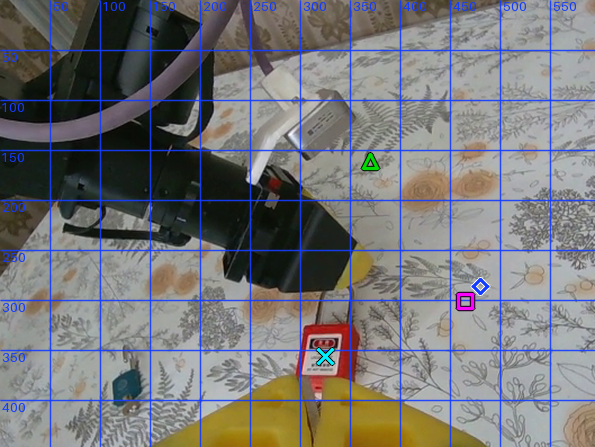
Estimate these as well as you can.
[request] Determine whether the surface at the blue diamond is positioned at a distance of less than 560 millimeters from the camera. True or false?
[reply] True
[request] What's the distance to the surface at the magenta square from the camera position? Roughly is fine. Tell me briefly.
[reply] 305 millimeters, roughly.
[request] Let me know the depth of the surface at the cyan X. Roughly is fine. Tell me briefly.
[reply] About 309 millimeters from the camera.
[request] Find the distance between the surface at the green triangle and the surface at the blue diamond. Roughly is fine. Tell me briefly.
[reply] 178 millimeters
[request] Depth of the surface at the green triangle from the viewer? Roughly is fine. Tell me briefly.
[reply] Roughly 437 millimeters.
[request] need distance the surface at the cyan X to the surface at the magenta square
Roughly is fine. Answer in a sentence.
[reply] It's about 106 millimeters.
